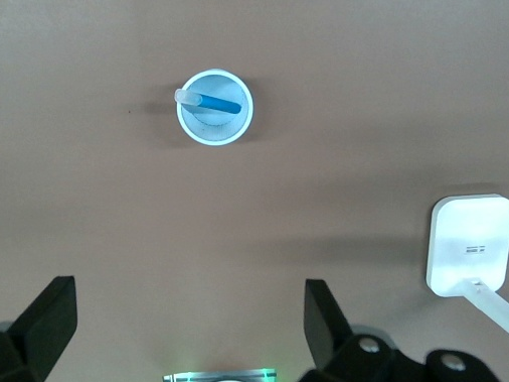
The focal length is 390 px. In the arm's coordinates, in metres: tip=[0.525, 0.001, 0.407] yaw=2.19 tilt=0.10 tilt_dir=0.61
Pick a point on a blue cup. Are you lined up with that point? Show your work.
Blue cup: at (214, 127)
Where the gripper would land: (208, 137)
Gap right in the image: about 0.008 m
Gap up in the image: about 0.001 m
Image right, in the arm's axes = (cos(yaw), sin(yaw)) = (cos(2.19), sin(2.19)) = (-0.580, 0.814)
Image up, in the arm's axes = (-sin(yaw), cos(yaw)) = (-0.814, -0.580)
Move = gap right * image right + gap up * image up = 0.008 * (-0.580, 0.814) + 0.001 * (-0.814, -0.580) = (-0.005, 0.006) m
Target = tip + move = (0.525, 0.001) + (-0.005, 0.006) = (0.520, 0.007) m
Distance to move = sqrt((-0.005)^2 + 0.006^2) = 0.008 m
Lined up (within 0.02 m)? 0.008 < 0.02, so yes
